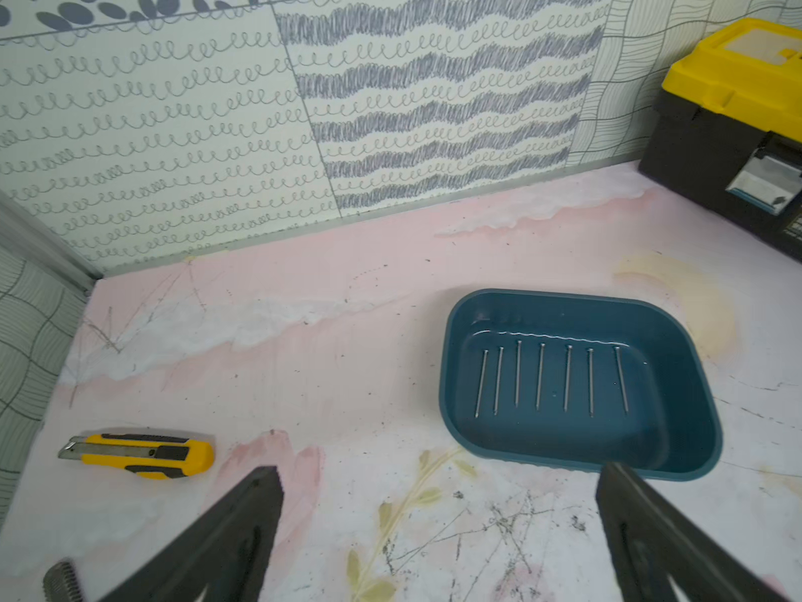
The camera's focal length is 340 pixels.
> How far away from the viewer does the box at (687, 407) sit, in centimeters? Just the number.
34.5
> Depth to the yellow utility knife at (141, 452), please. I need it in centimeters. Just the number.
34.1
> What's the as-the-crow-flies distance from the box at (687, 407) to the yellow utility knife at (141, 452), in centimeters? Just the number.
55.8
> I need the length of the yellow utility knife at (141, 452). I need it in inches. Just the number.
6.3
